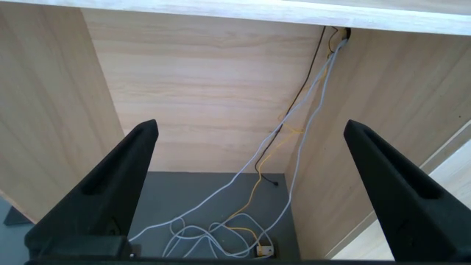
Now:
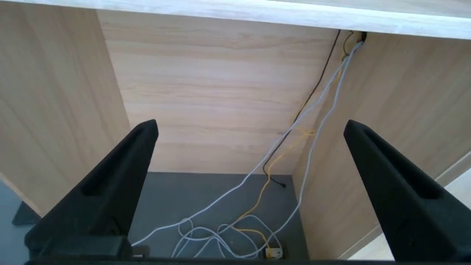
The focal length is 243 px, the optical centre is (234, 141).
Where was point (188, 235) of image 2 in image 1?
[179, 233]
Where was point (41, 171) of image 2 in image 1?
[24, 169]
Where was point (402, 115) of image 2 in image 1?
[384, 110]
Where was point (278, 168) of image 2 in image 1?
[269, 167]
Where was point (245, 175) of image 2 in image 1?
[235, 174]
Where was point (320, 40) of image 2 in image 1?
[306, 37]
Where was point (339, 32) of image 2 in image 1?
[324, 29]
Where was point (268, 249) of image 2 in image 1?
[260, 247]
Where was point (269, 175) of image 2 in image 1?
[260, 174]
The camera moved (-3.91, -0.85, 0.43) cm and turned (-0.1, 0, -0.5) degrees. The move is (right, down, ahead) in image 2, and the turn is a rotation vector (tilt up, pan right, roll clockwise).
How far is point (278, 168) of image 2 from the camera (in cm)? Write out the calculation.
Same point in image 1: (269, 167)
Lens distortion: small
Without the rotation = (269, 167) rotated by (0.1, 0, 0.5) degrees = (269, 167)
Disparity in x = 269 - 278 = -9 px, too small to triangulate
Estimated depth ≈ 116.9 cm
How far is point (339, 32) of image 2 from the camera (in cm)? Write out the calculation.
Same point in image 1: (324, 29)
Lens distortion: small
Without the rotation = (324, 29) rotated by (0.1, 0, 0.5) degrees = (325, 29)
Disparity in x = 325 - 339 = -14 px
Pixels from centre = 325 - 234 = 91 px
Depth = (focal length * move right - pixels from centre * move ahead) / disparity = (243 * (-3.91) - 91 * 0.43) / (-14) = (-950.13 - 39.13) / (-14) = -989.26 / (-14) = 70.7 cm
